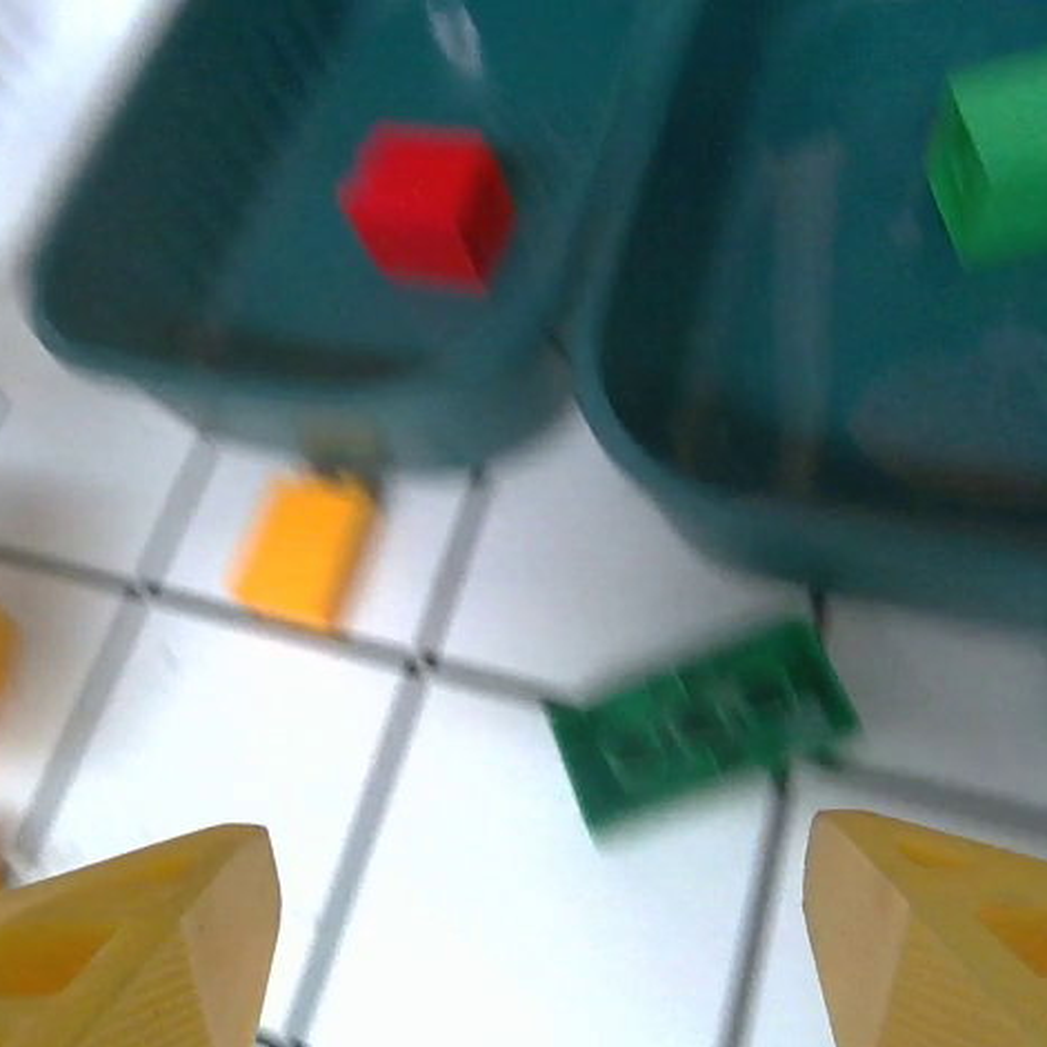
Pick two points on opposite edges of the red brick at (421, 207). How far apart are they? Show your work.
Actual span ≈ 5.4 cm
Edge pixels: (340, 202), (511, 213)
Span in the image = √((511 − 340)² + (213 − 202)²) = 171 px
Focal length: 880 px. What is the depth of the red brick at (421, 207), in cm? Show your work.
Distance = focal length × actual span ÷ span in the image = 880 × 5.4 ÷ 171 = 27.8 cm
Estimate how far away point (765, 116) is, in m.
0.280
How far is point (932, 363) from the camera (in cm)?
23.6
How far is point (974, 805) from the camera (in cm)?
19.6
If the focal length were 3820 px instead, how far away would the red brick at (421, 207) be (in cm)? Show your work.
Distance = focal length × actual span ÷ span in the image = 3820 × 5.4 ÷ 171 = 120.6 cm
